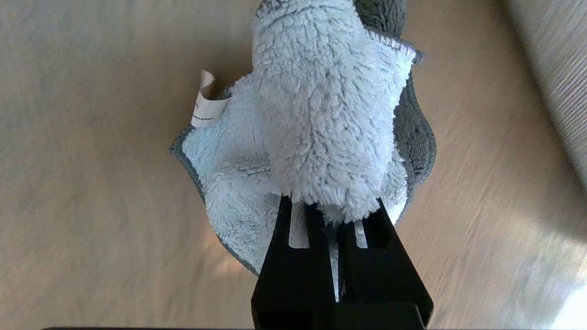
Comparing the spot at x=516, y=32 with the spot at x=291, y=52, the object at greater depth is the spot at x=516, y=32.
From the lens, the spot at x=48, y=130 is about 15.8 cm away.
Judging by eye, the cloth @ x=321, y=121 is 9.7 cm from the camera.
Out of the spot at x=559, y=267 and the spot at x=476, y=6, the one further from the camera is the spot at x=559, y=267.
The depth of the spot at x=162, y=144 is 17.7 cm.
The camera is separated from the spot at x=127, y=314 by 18.7 cm.
Between the cloth @ x=321, y=121 and the spot at x=291, y=52, the distance is 2.5 cm.
